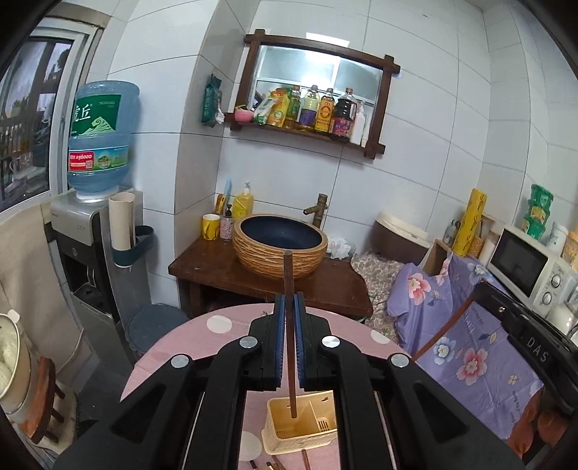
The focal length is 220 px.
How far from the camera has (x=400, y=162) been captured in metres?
0.96

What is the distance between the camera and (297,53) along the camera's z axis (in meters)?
0.78

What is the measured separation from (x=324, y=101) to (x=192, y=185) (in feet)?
2.19

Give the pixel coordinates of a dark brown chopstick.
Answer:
[290, 347]

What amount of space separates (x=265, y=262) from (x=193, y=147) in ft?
1.69

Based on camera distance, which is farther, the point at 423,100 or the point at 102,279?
the point at 423,100

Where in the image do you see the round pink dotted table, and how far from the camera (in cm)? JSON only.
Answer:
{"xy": [173, 347], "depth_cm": 44.5}

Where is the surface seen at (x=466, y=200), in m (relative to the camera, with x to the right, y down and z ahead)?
(1.056, -0.250, 0.991)

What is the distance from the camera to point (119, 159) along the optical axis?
0.54 meters

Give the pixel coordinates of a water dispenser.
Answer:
[98,231]

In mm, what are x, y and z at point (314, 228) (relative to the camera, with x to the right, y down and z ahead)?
(113, -63, 982)

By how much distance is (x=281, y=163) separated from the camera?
1.02 metres

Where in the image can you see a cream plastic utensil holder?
(275, 439)

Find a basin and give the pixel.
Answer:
(280,248)

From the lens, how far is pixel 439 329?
2.469ft

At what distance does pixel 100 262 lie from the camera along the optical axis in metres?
0.53

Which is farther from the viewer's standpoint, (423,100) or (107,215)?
(423,100)

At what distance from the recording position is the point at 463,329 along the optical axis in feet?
2.25

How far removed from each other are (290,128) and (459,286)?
3.531 ft

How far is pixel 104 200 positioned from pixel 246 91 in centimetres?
78.1

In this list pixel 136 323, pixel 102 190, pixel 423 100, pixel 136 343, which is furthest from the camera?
pixel 423 100

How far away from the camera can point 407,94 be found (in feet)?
2.67
